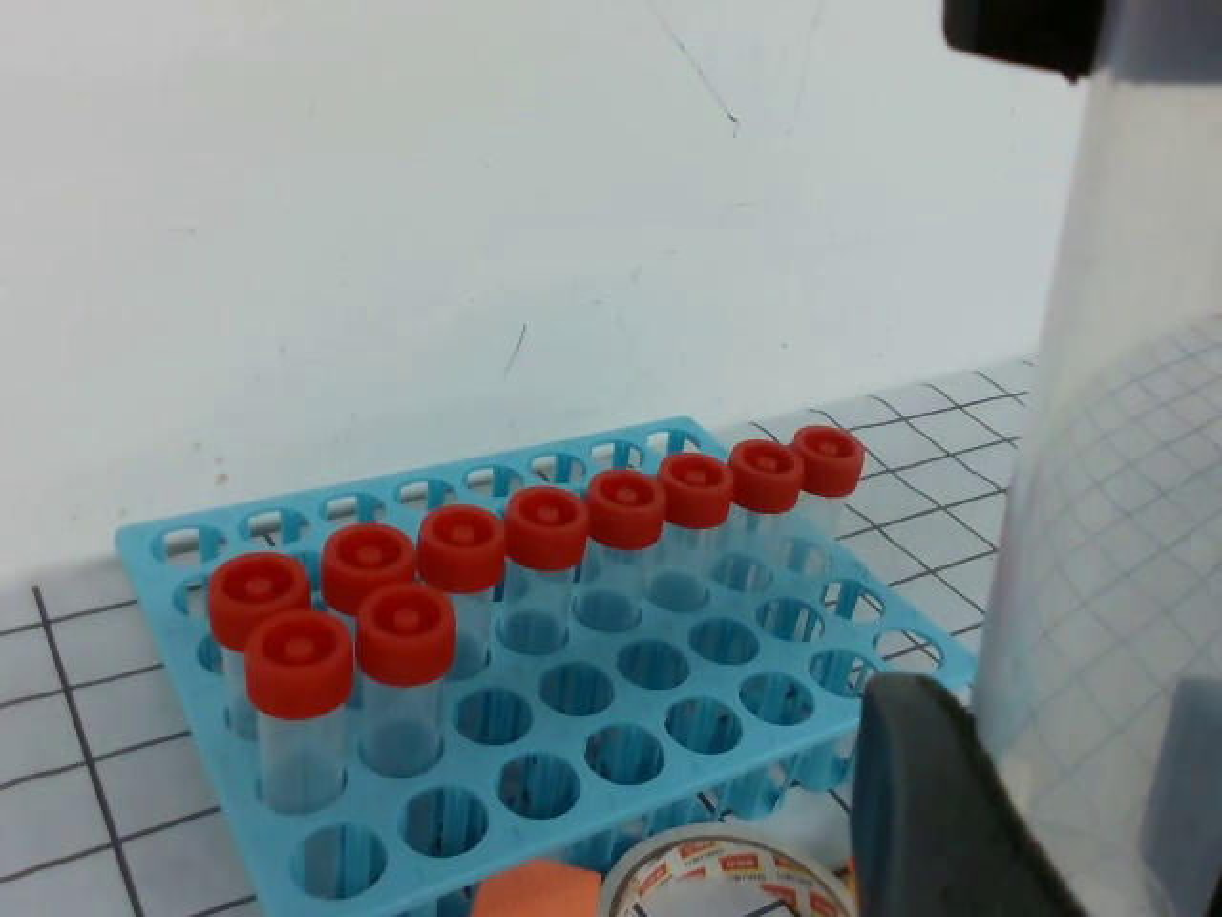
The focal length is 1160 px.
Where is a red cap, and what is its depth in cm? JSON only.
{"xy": [298, 654], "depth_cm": 32.9}
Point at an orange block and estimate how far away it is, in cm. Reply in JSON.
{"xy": [537, 889], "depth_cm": 35.5}
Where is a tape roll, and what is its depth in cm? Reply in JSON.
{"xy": [711, 870], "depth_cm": 41.5}
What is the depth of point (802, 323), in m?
0.71
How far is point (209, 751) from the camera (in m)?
0.37
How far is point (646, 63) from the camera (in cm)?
55.2
